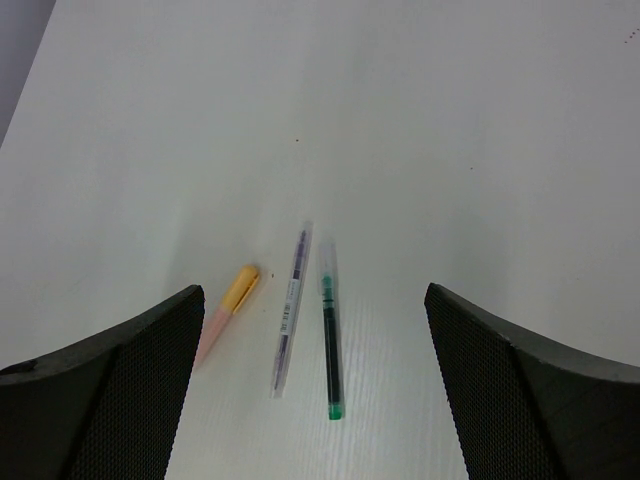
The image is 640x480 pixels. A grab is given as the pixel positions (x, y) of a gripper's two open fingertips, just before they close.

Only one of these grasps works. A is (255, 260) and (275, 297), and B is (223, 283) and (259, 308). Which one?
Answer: B

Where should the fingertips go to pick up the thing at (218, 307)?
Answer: [[218, 290], [244, 321]]

